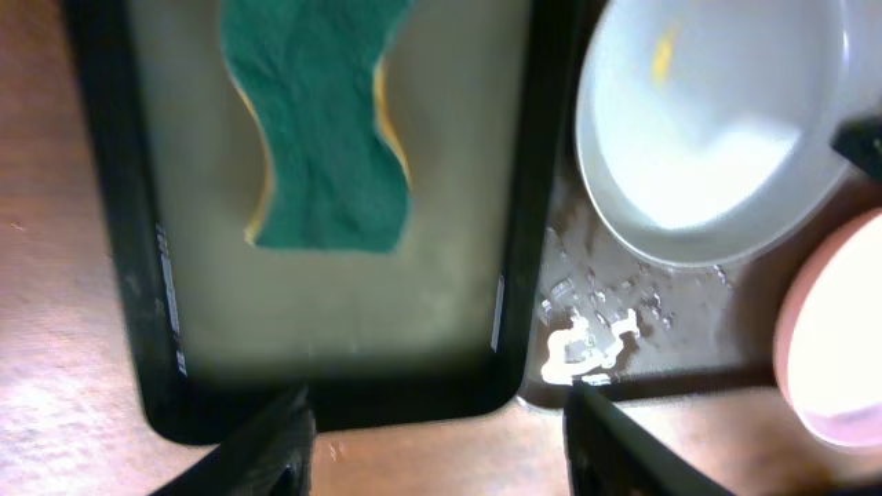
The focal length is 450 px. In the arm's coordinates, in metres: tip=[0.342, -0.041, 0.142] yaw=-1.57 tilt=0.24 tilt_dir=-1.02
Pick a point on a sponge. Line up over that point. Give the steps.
Sponge: at (301, 46)
Spot straight below the gripper: (386, 238)
Gap right in the image ≈ -0.031 m
Gap up in the image ≈ 0.081 m
Image right, in the arm's axes = (cos(yaw), sin(yaw)) = (cos(-1.57), sin(-1.57)) = (0.001, -1.000)
Image up, in the arm's axes = (-sin(yaw), cos(yaw)) = (1.000, 0.001)
Move = gap right · image right + gap up · image up = -0.031 · (0.001, -1.000) + 0.081 · (1.000, 0.001) = (0.081, 0.031) m
Goal = tip + move = (0.342, -0.041) + (0.081, 0.031) = (0.423, -0.010) m
Distance to move = √(0.081² + 0.031²) = 0.087 m
Lined up already (within 0.02 m)? 0.087 ≥ 0.02, so no
